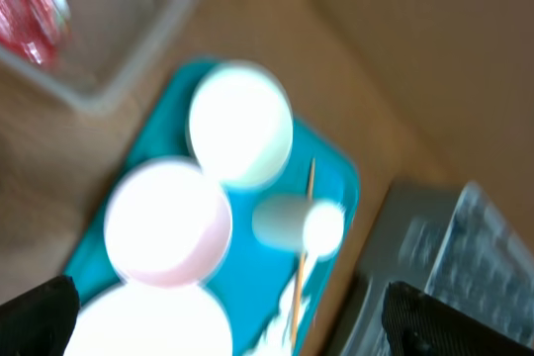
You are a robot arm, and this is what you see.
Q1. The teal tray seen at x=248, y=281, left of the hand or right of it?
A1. Right, that's it.

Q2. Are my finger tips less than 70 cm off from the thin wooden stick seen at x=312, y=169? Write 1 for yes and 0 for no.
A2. 1

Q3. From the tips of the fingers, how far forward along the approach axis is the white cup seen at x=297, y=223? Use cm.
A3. About 20.3 cm, forward only.

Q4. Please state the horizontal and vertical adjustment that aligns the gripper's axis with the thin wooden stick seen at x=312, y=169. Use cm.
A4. Move the gripper 10.7 cm right and 10.4 cm down.

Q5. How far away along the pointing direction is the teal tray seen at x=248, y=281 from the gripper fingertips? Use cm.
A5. Roughly 22.3 cm ahead of the tips.

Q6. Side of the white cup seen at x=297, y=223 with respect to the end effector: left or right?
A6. Right!

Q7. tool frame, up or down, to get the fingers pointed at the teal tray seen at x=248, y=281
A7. For pointing at the teal tray seen at x=248, y=281, the required vertical shift in the tool frame is down.

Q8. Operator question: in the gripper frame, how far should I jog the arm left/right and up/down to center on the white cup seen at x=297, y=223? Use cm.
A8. To center the white cup seen at x=297, y=223 on the tool axis, the gripper moves 6.7 cm right and 11.3 cm down.

